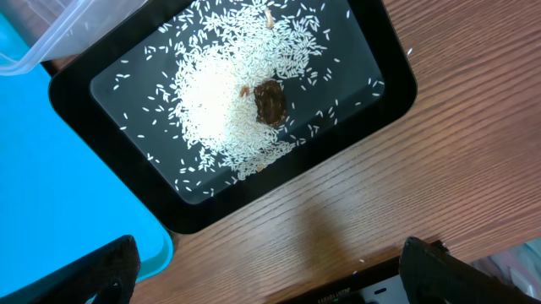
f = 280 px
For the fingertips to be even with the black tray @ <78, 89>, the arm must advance 17.6cm.
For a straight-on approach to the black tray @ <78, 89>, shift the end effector 17.5cm to the left and 1.9cm up.
